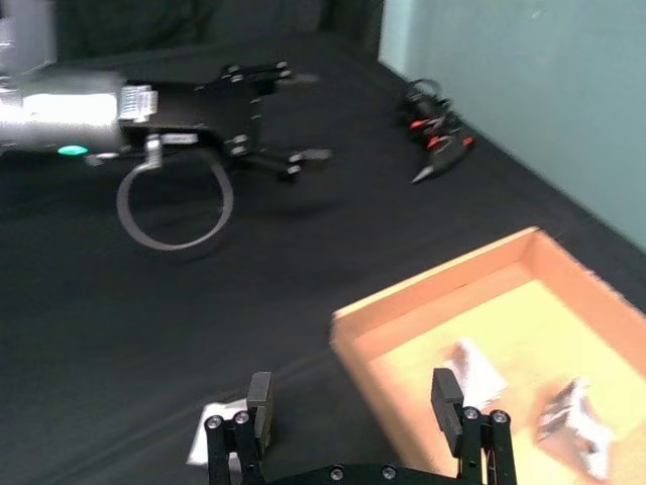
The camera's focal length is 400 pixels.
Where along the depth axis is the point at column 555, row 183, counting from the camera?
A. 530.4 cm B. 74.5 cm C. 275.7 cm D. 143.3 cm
B
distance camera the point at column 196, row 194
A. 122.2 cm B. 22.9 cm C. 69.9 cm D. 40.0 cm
D
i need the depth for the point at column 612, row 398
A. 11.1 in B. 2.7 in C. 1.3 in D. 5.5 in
A
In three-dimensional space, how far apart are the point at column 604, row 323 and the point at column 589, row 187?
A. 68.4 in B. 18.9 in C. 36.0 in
B
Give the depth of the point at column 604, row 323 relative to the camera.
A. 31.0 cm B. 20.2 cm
A
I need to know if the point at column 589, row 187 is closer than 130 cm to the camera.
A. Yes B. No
A
